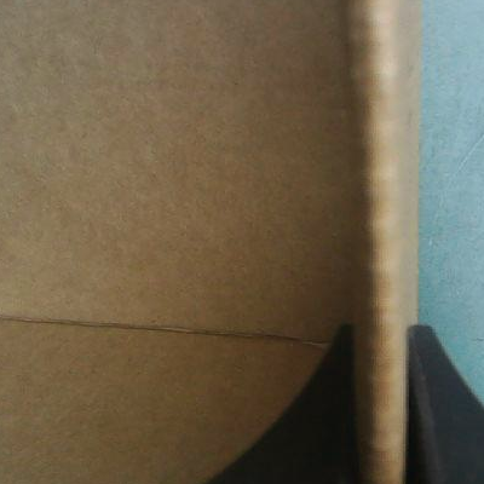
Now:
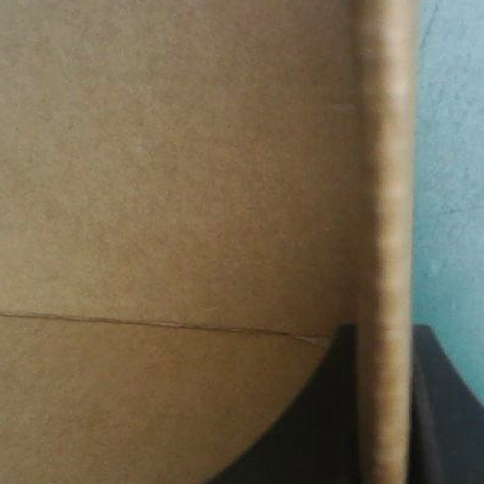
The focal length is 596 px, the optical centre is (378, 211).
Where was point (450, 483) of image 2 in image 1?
on the gripper
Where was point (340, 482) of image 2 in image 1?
on the gripper
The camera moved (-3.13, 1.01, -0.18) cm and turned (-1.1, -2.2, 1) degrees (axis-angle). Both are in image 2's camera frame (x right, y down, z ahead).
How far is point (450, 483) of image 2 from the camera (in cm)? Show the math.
Same point in image 1: it moves with the camera, so can't triangulate
Estimated depth ≈ 6.9 cm
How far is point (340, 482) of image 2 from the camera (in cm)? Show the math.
Same point in image 1: it moves with the camera, so can't triangulate
Estimated depth ≈ 6.9 cm
